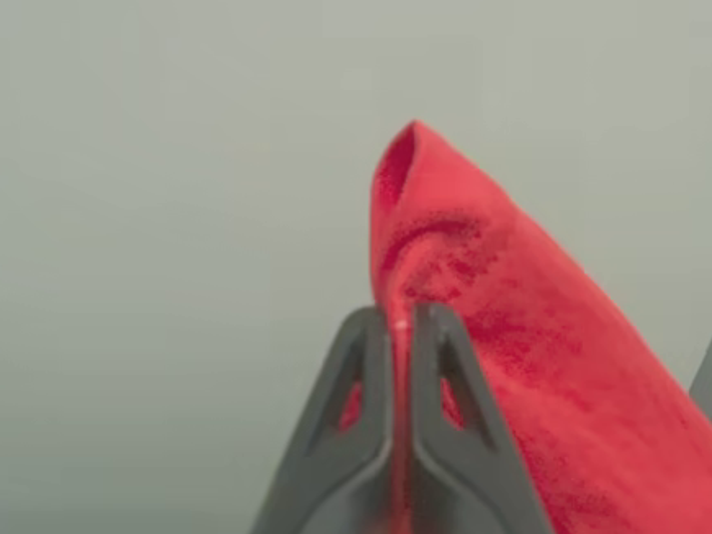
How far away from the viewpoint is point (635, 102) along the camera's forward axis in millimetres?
463

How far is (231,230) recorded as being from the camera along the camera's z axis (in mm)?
502

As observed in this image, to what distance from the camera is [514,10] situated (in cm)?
43.4

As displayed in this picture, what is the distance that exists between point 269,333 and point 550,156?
0.218 metres

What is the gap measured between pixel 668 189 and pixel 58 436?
461mm

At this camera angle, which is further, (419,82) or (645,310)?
(645,310)

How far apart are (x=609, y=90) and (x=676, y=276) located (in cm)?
14.6

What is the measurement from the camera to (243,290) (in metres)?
0.525

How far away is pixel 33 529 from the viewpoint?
0.647 meters

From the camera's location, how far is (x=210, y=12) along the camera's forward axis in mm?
432

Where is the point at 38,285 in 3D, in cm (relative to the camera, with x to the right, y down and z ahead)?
(-20.6, 1.2, 52.1)

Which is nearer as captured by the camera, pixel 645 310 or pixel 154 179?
pixel 154 179

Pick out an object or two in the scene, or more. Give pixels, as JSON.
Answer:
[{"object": "garment", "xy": [637, 461]}]

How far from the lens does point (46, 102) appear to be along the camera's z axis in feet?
1.499

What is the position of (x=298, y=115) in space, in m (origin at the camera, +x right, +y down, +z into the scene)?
(-0.033, -0.088, 0.463)

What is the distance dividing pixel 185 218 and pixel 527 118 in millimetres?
216

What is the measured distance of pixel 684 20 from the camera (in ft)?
1.439
